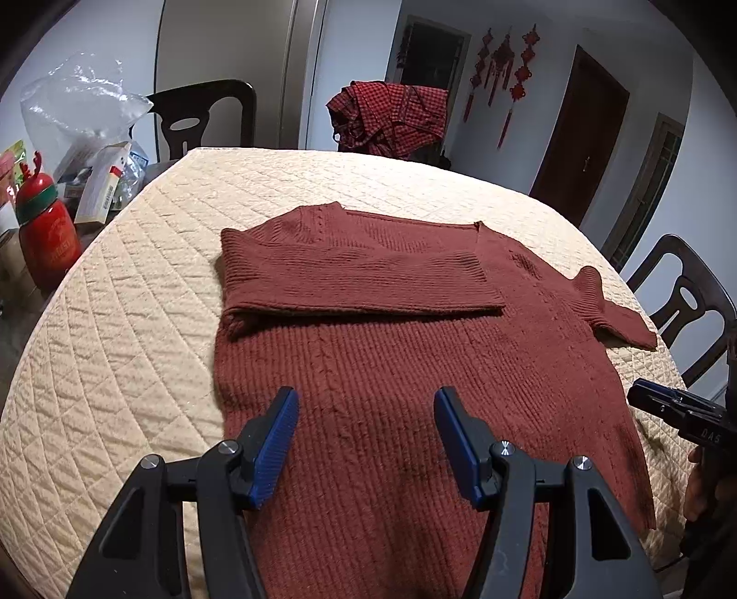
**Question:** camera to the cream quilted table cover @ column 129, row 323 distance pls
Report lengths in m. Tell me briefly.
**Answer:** 0.165 metres from the camera.

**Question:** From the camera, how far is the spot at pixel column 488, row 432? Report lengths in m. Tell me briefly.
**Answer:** Looks like 0.084 metres.

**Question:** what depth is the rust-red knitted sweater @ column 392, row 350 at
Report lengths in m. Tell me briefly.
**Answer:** About 0.180 metres.

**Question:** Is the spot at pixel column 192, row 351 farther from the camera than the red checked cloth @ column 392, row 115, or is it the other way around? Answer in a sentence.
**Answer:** It's the red checked cloth @ column 392, row 115.

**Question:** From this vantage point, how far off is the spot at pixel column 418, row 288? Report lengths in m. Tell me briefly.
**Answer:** Roughly 0.237 metres from the viewpoint.

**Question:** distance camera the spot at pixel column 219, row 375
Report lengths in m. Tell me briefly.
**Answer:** Approximately 0.147 metres.

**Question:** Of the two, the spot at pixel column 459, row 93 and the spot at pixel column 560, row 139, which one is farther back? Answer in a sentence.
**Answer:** I think the spot at pixel column 459, row 93.

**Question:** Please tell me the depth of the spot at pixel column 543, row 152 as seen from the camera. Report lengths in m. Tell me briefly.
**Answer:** Approximately 1.753 metres.

